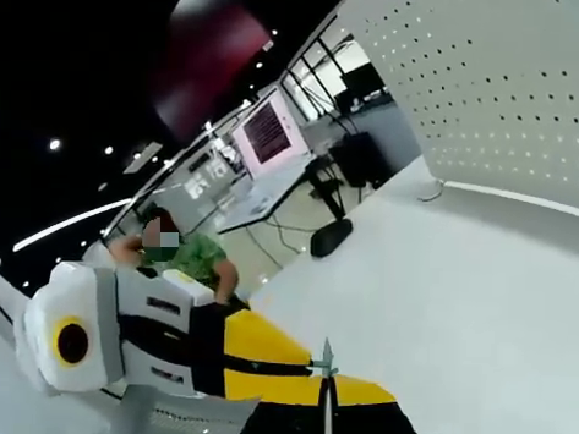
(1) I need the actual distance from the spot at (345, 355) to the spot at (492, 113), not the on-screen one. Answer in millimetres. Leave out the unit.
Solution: 353
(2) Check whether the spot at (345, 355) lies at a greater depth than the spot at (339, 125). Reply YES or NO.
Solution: NO
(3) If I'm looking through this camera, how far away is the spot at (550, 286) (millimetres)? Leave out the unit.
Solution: 147
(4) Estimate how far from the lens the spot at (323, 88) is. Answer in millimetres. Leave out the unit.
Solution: 5194
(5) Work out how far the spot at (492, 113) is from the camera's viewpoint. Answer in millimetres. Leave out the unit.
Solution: 230
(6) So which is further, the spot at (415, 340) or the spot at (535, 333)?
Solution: spot at (415, 340)
